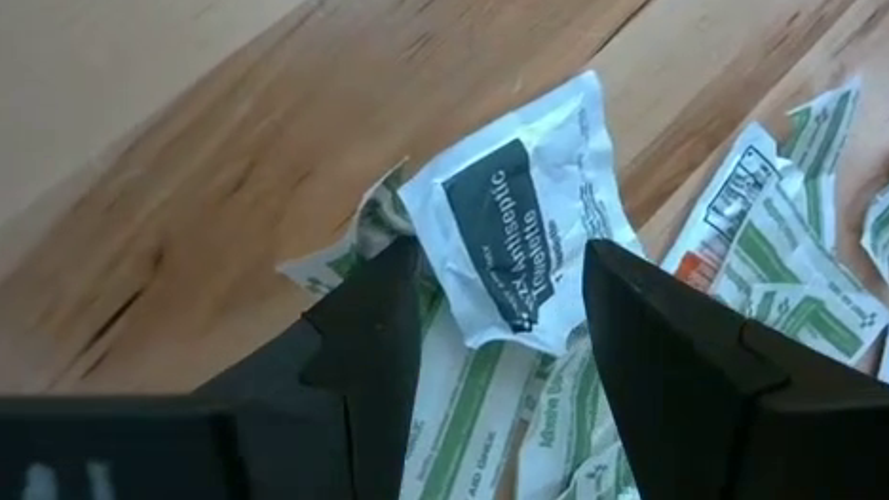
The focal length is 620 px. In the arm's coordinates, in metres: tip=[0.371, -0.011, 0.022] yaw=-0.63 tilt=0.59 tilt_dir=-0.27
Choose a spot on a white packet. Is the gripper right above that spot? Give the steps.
White packet: pixel (519, 229)
Going straight down, the gripper lands at: (478, 257)
Gap right in the picture ≈ 0.010 m
Gap up in the picture ≈ 0.003 m
Picture right, in the arm's axes = (cos(yaw), sin(yaw)) = (cos(-0.63), sin(-0.63)) = (0.808, -0.589)
Picture up, in the arm's axes = (-sin(yaw), cos(yaw)) = (0.589, 0.808)
Move = gap right × picture right + gap up × picture up = 0.010 × (0.808, -0.589) + 0.003 × (0.589, 0.808) = (0.010, -0.003) m
Goal = tip + move = (0.371, -0.011) + (0.010, -0.003) = (0.381, -0.014) m
Distance to move = √(0.010² + (-0.003)²) = 0.010 m
Lined up (within 0.02 m)? 0.010 < 0.02, so yes
